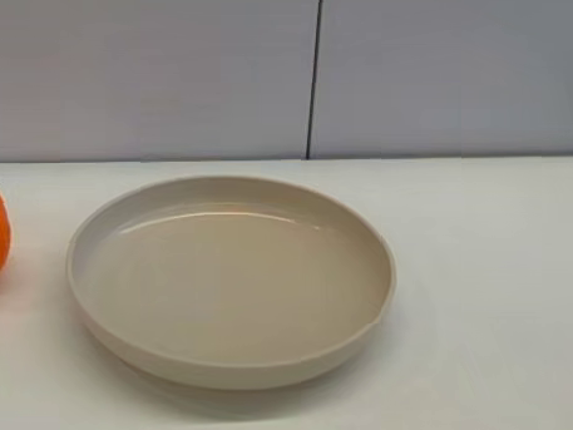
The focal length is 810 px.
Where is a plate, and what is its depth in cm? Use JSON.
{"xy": [228, 268], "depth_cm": 55.6}
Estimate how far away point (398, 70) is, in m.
0.679
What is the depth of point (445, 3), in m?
0.648
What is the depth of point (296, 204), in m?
0.602
